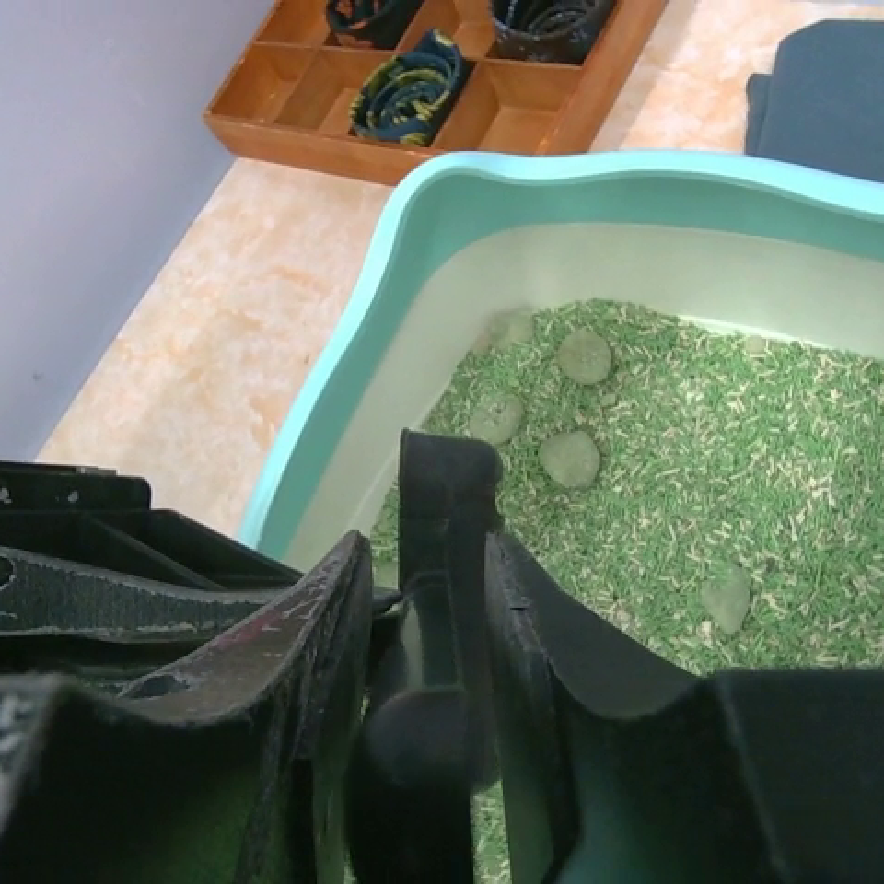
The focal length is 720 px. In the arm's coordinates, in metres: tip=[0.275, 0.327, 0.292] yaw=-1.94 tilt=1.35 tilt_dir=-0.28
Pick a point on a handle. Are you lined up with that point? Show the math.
Handle: pixel (446, 490)
Where the gripper would land if lowered straight down: (456, 565)
Offset right in the image ~ -0.005 m
Offset up in the image ~ 0.022 m
Image right, in the arm's axes = (cos(yaw), sin(yaw)) = (cos(-1.94), sin(-1.94)) = (-0.361, -0.933)
Image up, in the arm's axes = (-sin(yaw), cos(yaw)) = (0.933, -0.361)
Move = offset right * image right + offset up * image up = -0.005 * (-0.361, -0.933) + 0.022 * (0.933, -0.361) = (0.022, -0.003) m
Target = tip + move = (0.275, 0.327) + (0.022, -0.003) = (0.297, 0.324) m
Distance to move = sqrt(0.022**2 + (-0.003)**2) = 0.022 m
Lined up (within 0.02 m)? 0.022 >= 0.02, so no
